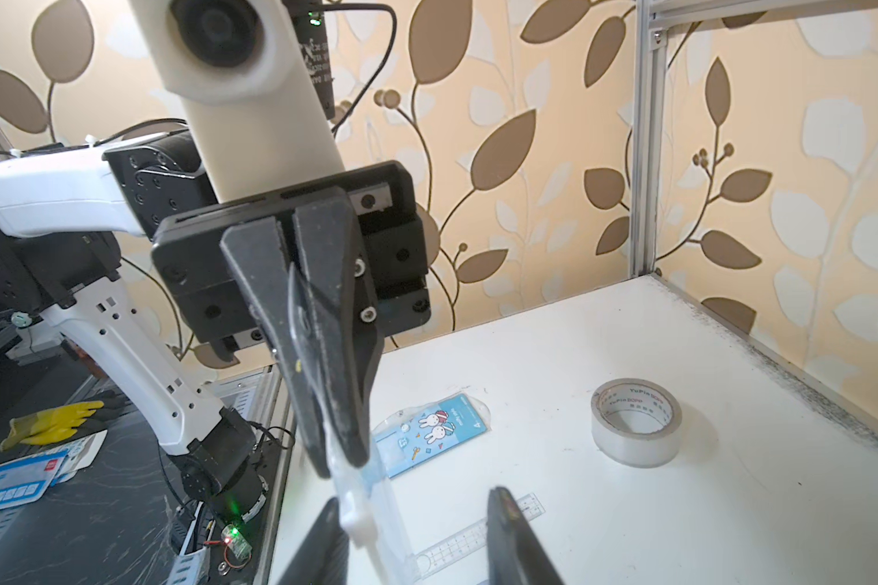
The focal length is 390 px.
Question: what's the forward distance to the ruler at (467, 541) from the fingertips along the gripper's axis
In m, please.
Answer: 0.21

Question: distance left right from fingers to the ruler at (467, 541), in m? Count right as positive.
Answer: 0.06

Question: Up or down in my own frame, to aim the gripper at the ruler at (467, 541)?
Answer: down

